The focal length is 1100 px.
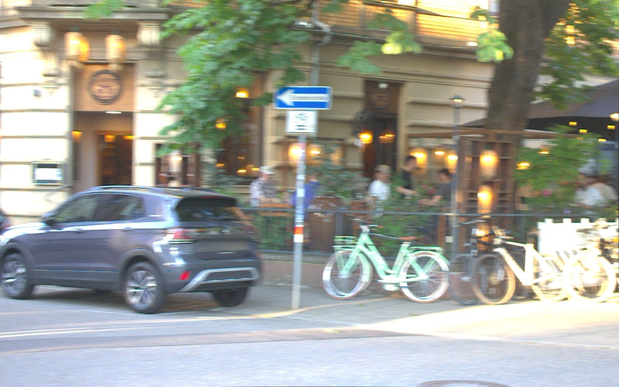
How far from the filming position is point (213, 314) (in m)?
14.0

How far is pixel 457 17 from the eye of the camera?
951 inches

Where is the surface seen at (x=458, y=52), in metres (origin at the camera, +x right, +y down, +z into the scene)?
(3.28, -2.94, 23.95)

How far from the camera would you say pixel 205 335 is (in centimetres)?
1158

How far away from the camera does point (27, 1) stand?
2065cm

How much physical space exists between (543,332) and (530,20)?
20.4ft

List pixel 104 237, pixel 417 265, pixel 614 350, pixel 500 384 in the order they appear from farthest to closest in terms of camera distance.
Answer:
pixel 417 265 → pixel 104 237 → pixel 614 350 → pixel 500 384

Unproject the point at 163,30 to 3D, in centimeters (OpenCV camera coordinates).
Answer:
(-253, -278, 1946)

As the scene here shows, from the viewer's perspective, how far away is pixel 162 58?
20197 mm

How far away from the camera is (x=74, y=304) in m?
14.8

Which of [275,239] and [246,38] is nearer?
[246,38]

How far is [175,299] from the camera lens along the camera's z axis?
44.8 feet

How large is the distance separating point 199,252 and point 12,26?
9014 millimetres

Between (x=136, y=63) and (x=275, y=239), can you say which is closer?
(x=275, y=239)

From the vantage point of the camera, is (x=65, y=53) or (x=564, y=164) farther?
(x=65, y=53)

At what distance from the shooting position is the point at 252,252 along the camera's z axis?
14.2m

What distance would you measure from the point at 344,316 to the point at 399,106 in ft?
34.2

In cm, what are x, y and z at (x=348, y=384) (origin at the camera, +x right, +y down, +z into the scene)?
(33, 154, 878)

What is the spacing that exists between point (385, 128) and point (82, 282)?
11.0 metres

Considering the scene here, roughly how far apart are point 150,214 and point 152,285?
0.91 m

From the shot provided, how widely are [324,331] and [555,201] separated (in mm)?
5278

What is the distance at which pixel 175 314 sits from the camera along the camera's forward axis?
1377cm

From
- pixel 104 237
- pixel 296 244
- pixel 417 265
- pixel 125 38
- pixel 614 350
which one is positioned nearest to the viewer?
pixel 614 350
